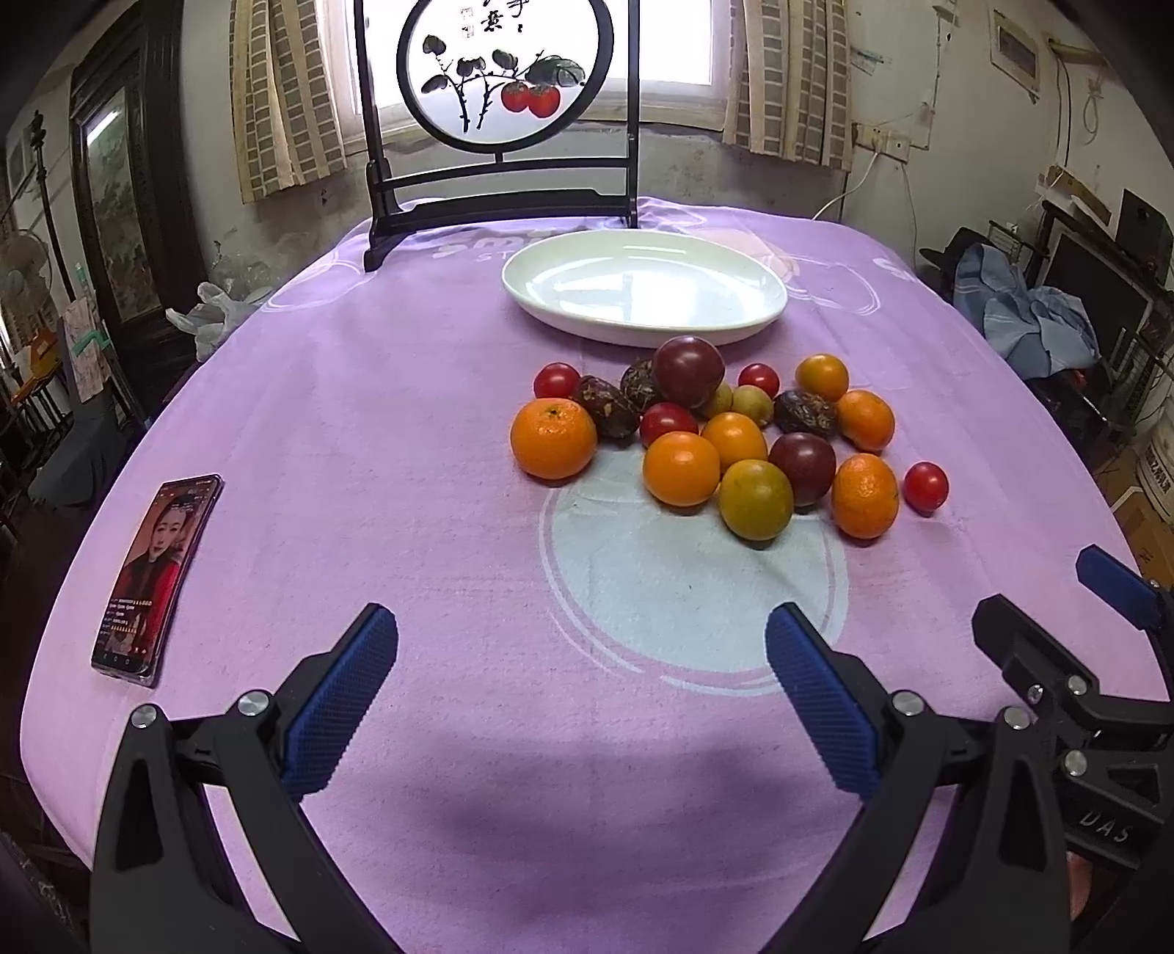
The outlying orange has a width of 4.7 centimetres.
Relative to the camera, the dark wrinkled fruit sits at a depth of 24.1 centimetres.
The depth at the table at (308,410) is 29.6 centimetres.
The estimated depth of the outlying orange from the camera is 22.7 centimetres.
